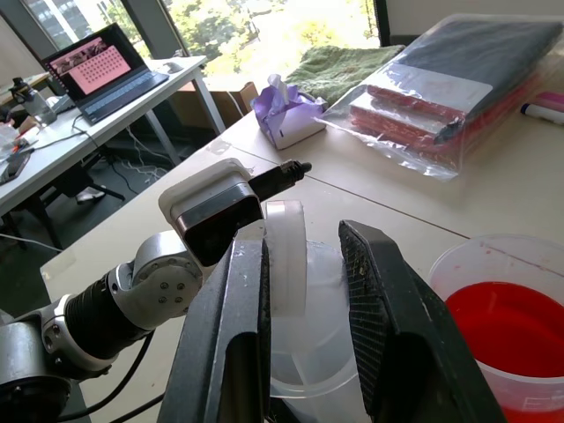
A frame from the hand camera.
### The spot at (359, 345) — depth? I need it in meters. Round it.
0.08 m

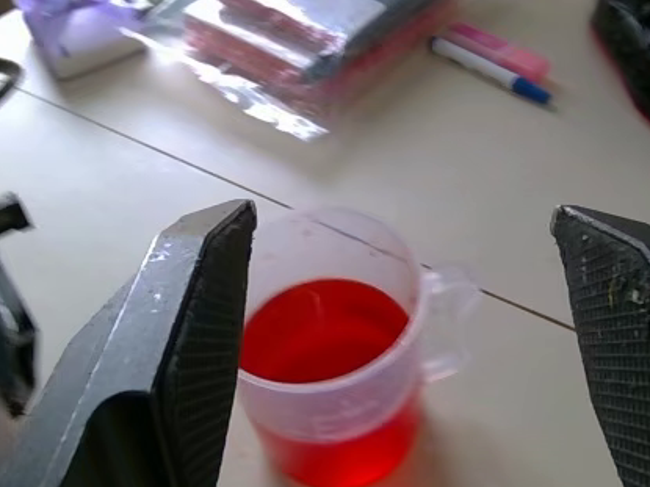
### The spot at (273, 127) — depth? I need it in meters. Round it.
0.48 m

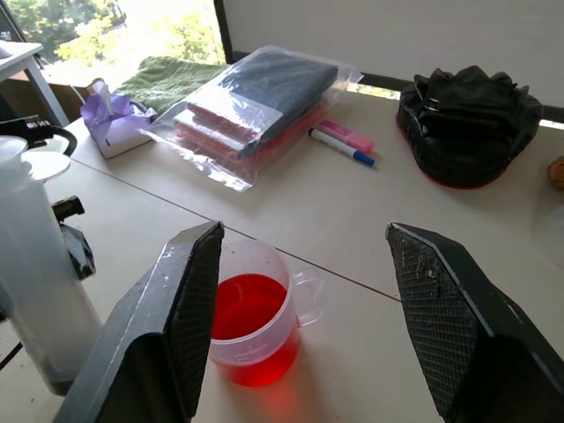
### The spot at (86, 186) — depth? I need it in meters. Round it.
0.53 m

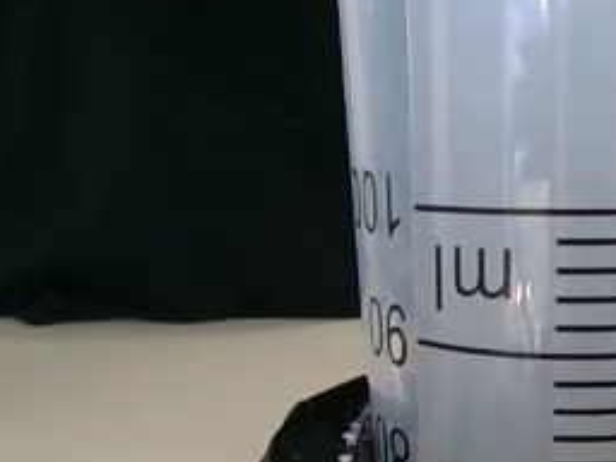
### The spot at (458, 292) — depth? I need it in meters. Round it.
0.07 m

